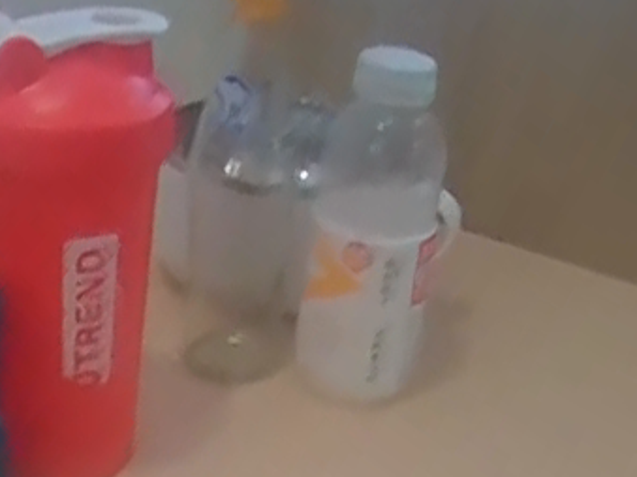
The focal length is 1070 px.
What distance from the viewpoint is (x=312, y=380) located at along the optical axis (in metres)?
0.564

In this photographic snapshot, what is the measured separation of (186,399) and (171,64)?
43.9cm

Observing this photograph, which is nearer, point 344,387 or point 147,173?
point 147,173

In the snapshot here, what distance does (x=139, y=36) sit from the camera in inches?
16.84

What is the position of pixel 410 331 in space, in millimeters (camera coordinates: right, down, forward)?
(47, 48, 547)

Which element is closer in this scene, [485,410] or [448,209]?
[448,209]

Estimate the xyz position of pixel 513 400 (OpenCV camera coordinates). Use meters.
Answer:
(0.151, 0.125, 0.824)

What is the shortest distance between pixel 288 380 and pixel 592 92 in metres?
0.274

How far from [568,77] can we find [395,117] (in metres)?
0.232

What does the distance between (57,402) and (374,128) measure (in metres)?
0.197

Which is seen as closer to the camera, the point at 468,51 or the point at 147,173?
the point at 147,173

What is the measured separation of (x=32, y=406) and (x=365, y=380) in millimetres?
175

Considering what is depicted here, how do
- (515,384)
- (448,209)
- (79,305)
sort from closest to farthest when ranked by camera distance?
(79,305)
(448,209)
(515,384)

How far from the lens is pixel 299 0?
80.4 centimetres

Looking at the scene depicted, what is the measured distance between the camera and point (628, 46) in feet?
1.954

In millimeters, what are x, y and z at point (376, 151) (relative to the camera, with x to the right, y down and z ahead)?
(29, -43, 530)

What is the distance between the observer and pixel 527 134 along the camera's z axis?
77.7cm

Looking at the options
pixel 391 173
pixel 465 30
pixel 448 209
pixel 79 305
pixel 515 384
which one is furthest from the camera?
pixel 515 384

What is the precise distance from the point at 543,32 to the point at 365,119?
199 millimetres

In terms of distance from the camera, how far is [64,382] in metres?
0.459

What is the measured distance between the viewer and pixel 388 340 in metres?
0.545

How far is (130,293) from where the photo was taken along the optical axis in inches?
18.52

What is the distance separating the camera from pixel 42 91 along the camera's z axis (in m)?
0.414
